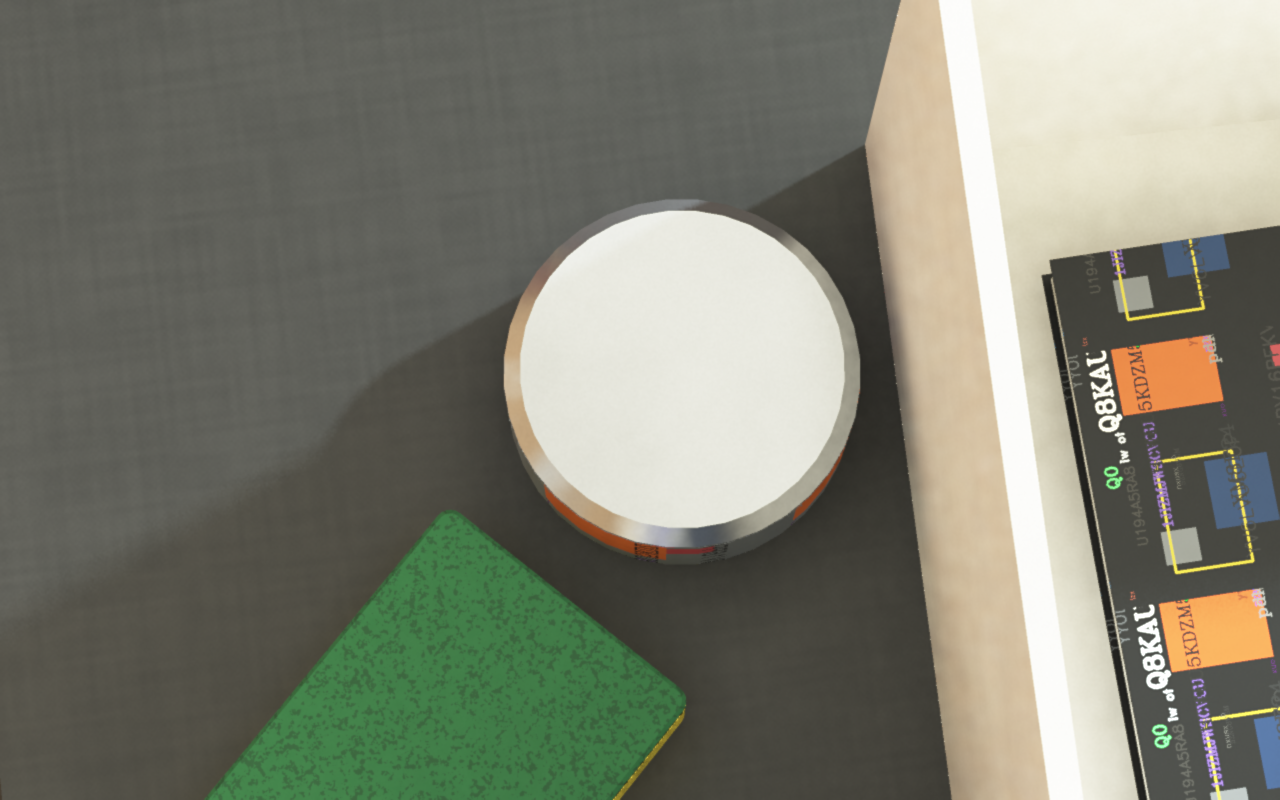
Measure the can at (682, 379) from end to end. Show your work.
Actual size ≈ 8.7 cm
Opposite edges: (682, 199), (682, 563)
Size in pixels = 563 − 199 = 364 px
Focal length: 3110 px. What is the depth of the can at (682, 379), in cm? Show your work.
Depth = focal length × actual size ÷ size in pixels = 3110 × 8.7 ÷ 364 = 74.3 cm
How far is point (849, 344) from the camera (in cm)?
74.0
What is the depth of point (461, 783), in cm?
72.3
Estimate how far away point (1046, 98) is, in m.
0.74
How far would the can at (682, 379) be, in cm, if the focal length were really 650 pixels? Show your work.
Depth = focal length × actual size ÷ size in pixels = 650 × 8.7 ÷ 364 = 15.5 cm
